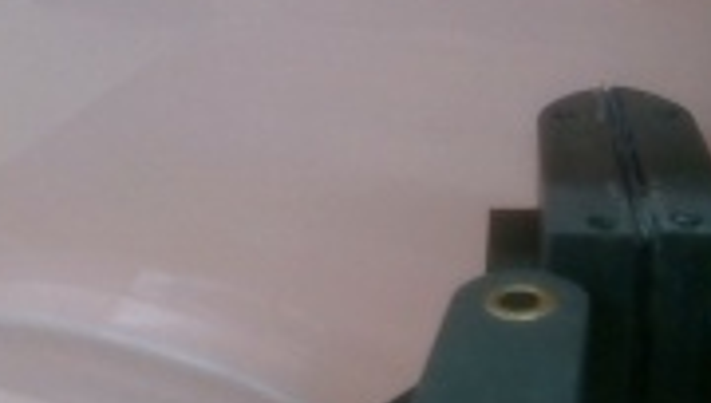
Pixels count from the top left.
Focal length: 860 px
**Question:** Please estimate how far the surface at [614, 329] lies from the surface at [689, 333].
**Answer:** 0.007 m.

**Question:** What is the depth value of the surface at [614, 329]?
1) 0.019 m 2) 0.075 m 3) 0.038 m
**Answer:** 2)

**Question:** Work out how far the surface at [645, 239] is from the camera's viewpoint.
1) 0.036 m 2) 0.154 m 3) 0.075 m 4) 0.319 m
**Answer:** 3)

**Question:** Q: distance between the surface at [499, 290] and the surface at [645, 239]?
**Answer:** 0.015 m.

